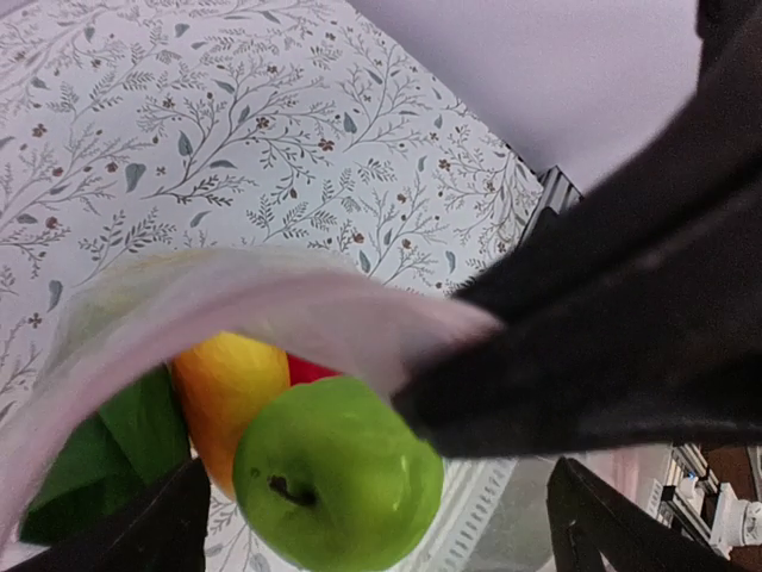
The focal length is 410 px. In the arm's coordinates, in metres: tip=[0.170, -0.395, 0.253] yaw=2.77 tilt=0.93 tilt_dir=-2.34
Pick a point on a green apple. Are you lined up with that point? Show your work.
Green apple: at (337, 483)
Going straight down, the gripper lands at: (364, 483)
Gap right in the picture ≈ -0.005 m
Gap up in the picture ≈ 0.000 m
Picture right, in the arm's axes = (cos(yaw), sin(yaw)) = (cos(2.77), sin(2.77)) = (-0.932, 0.363)
Picture up, in the arm's axes = (-sin(yaw), cos(yaw)) = (-0.363, -0.932)
Move = gap right * picture right + gap up * picture up = -0.005 * (-0.932, 0.363) + 0.000 * (-0.363, -0.932) = (0.005, -0.002) m
Goal = tip + move = (0.170, -0.395) + (0.005, -0.002) = (0.175, -0.397) m
Distance to move = sqrt(0.005^2 + (-0.002)^2) = 0.005 m
Lined up (within 0.02 m)? 0.005 < 0.02, so yes
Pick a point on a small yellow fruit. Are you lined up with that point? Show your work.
Small yellow fruit: at (226, 378)
Going straight down, the gripper lands at: (364, 483)
Gap right in the picture ≈ -0.031 m
Gap up in the picture ≈ 0.034 m
Picture right, in the arm's axes = (cos(yaw), sin(yaw)) = (cos(2.77), sin(2.77)) = (-0.932, 0.363)
Picture up, in the arm's axes = (-sin(yaw), cos(yaw)) = (-0.363, -0.932)
Move = gap right * picture right + gap up * picture up = -0.031 * (-0.932, 0.363) + 0.034 * (-0.363, -0.932) = (0.017, -0.043) m
Goal = tip + move = (0.170, -0.395) + (0.017, -0.043) = (0.187, -0.438) m
Distance to move = sqrt(0.017^2 + (-0.043)^2) = 0.046 m
Lined up (within 0.02 m)? 0.046 >= 0.02, so no
